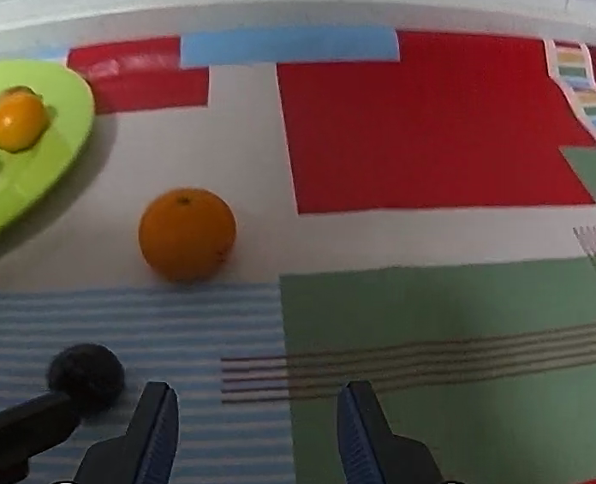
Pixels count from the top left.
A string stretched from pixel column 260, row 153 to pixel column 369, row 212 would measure 72 mm.
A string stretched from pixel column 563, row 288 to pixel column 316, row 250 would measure 120 mm.
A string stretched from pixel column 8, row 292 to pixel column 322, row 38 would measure 269 mm.
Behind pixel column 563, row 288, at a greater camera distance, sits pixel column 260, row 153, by 61 mm.
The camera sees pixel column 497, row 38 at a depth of 370 mm.
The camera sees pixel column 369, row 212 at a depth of 259 mm.
